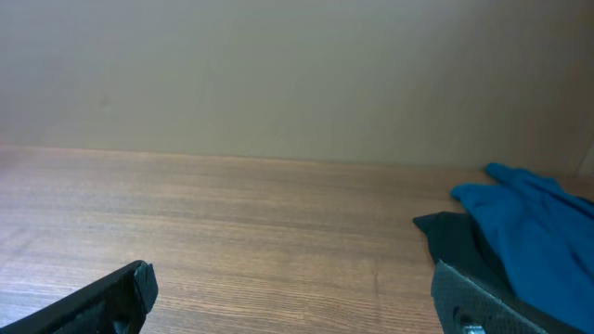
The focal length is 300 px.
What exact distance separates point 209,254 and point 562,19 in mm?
654

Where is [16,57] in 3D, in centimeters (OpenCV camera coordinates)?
(-55.5, -21.6, 59.6)

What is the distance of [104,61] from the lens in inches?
22.98

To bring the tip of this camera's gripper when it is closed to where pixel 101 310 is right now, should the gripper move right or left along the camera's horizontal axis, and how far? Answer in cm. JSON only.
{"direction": "left", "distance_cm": 4.5}

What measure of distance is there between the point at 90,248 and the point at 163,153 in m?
0.31

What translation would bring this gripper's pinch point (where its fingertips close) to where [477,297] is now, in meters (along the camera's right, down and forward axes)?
(0.046, -0.002, -0.021)

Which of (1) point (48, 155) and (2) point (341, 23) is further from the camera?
(1) point (48, 155)

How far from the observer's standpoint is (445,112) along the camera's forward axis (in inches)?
22.37

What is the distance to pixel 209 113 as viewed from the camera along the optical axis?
0.61 metres

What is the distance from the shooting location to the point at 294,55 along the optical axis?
547 mm

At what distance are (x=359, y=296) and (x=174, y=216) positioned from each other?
0.934 feet

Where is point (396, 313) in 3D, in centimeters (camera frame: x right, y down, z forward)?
(10.4, 14.9, 30.3)

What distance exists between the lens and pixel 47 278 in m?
0.34

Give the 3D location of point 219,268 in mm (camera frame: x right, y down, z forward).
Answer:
(-88, 121, 354)

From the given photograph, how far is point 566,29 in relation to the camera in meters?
0.49

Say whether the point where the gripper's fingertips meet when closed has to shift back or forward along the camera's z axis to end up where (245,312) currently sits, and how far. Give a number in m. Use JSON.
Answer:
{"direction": "forward", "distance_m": 0.206}

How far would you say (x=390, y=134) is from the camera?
59.6 cm

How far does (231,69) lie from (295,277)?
402 mm

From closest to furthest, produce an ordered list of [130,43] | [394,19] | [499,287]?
[499,287] < [394,19] < [130,43]

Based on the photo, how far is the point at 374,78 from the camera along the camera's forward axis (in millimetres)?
552

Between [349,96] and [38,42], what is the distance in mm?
610

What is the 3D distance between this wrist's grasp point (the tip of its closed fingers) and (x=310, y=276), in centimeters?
26.7

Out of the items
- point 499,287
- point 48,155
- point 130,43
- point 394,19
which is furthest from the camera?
point 48,155

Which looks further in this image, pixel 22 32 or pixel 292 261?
pixel 22 32

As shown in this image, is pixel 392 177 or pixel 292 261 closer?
pixel 292 261

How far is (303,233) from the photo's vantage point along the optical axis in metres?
0.42

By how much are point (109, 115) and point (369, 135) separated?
54.5 cm
